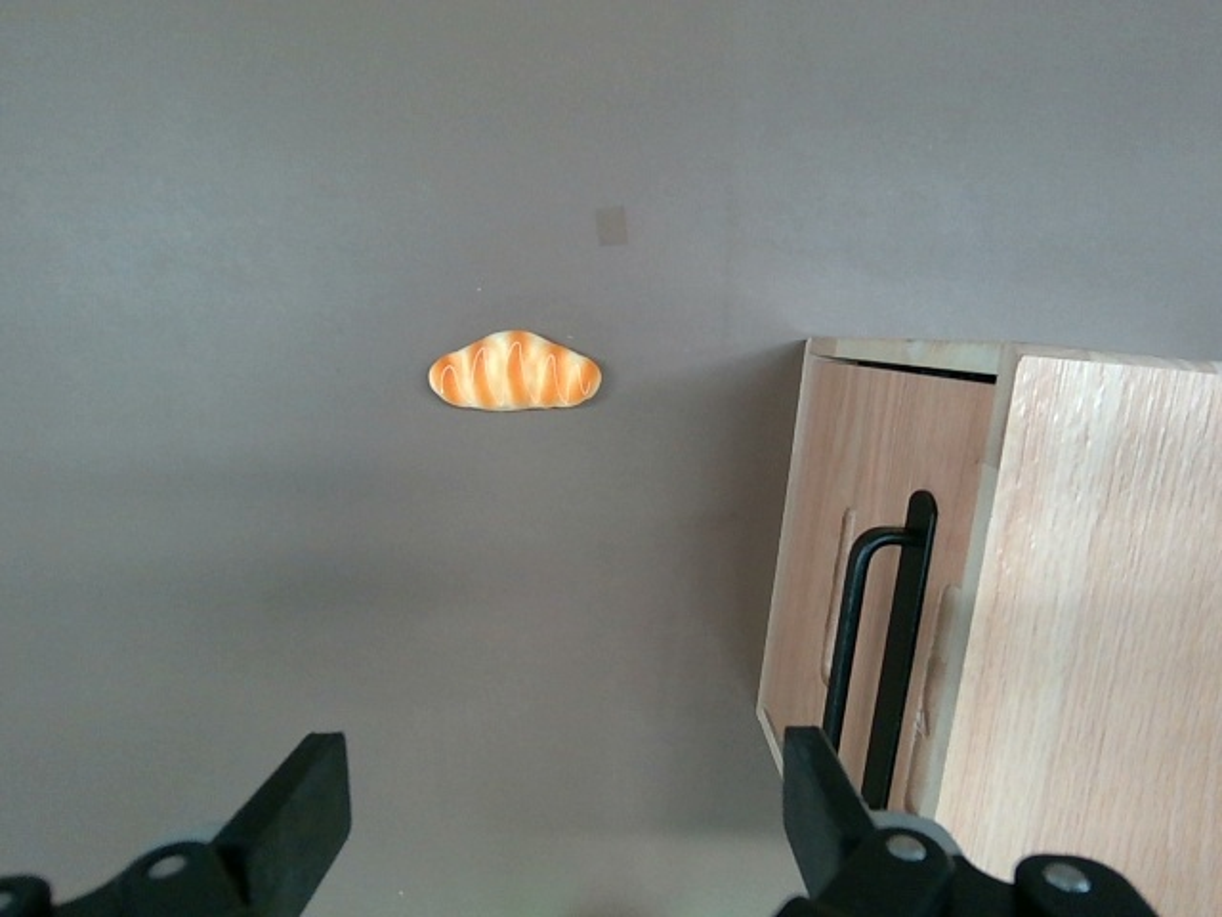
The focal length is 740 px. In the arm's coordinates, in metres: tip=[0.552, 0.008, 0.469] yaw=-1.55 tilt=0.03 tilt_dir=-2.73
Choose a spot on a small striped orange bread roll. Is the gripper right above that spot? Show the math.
Small striped orange bread roll: pixel (510, 371)
Where the gripper would land: (593, 425)
Offset right in the image ≈ -0.063 m
Offset up in the image ≈ 0.048 m
Image right, in the arm's axes = (cos(yaw), sin(yaw)) = (cos(-1.55), sin(-1.55)) = (0.021, -1.000)
Image up, in the arm's axes = (-sin(yaw), cos(yaw)) = (1.000, 0.021)
Move = offset right * image right + offset up * image up = -0.063 * (0.021, -1.000) + 0.048 * (1.000, 0.021) = (0.047, 0.064) m
New position = tip + move = (0.552, 0.008) + (0.047, 0.064) = (0.599, 0.072) m
Length of the move = sqrt(0.047^2 + 0.064^2) = 0.079 m
Lined up (within 0.02 m)? 0.079 >= 0.02, so no
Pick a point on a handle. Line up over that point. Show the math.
Handle: pixel (913, 539)
Where the gripper would land: (593, 425)
Offset right in the image ≈ 0.163 m
Offset up in the image ≈ -0.023 m
Image right, in the arm's axes = (cos(yaw), sin(yaw)) = (cos(-1.55), sin(-1.55)) = (0.021, -1.000)
Image up, in the arm's axes = (-sin(yaw), cos(yaw)) = (1.000, 0.021)
Move = offset right * image right + offset up * image up = 0.163 * (0.021, -1.000) + (-0.023) * (1.000, 0.021) = (-0.020, -0.163) m
New position = tip + move = (0.552, 0.008) + (-0.020, -0.163) = (0.532, -0.155) m
Length of the move = sqrt((-0.020)^2 + (-0.163)^2) = 0.164 m
Already lined up (within 0.02 m)? 0.164 >= 0.02, so no
